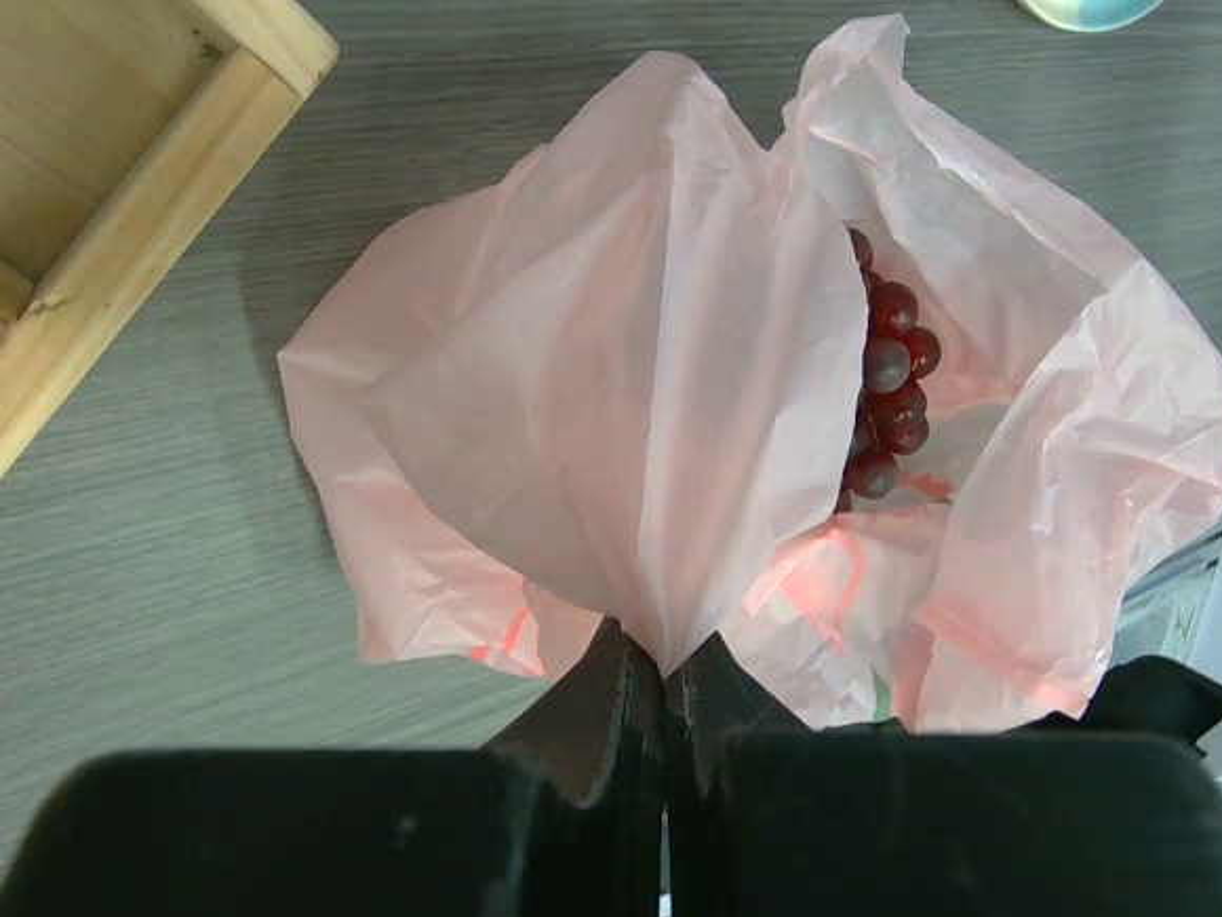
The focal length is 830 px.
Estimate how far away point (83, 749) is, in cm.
27.8
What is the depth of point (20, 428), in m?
0.193
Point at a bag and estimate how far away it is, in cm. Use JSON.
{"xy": [574, 391], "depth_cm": 13.6}
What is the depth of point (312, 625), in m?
0.306
